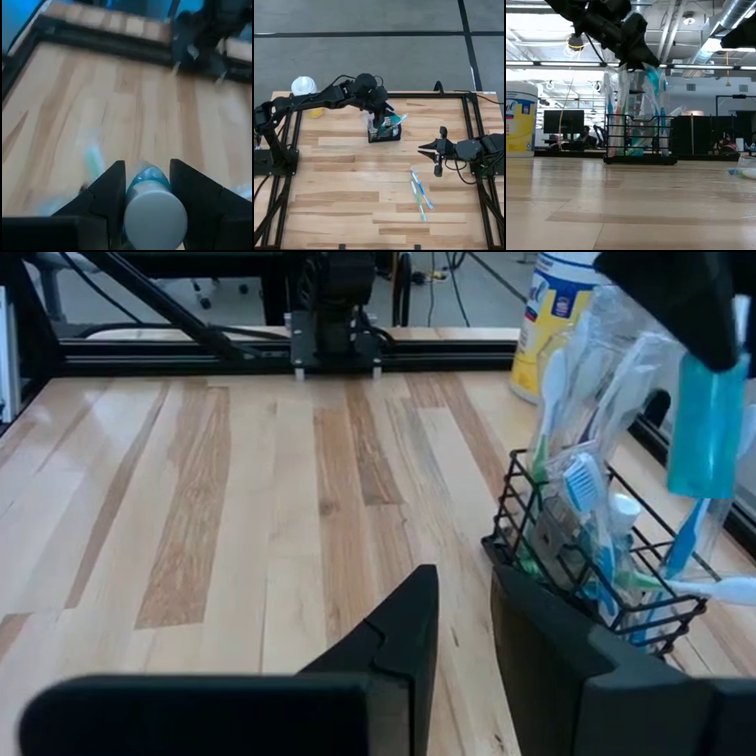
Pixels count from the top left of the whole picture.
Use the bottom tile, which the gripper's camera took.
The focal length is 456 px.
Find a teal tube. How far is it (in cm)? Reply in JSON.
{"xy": [704, 420], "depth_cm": 20.3}
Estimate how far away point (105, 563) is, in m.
0.362
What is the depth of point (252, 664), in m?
0.309
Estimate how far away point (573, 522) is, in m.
0.287
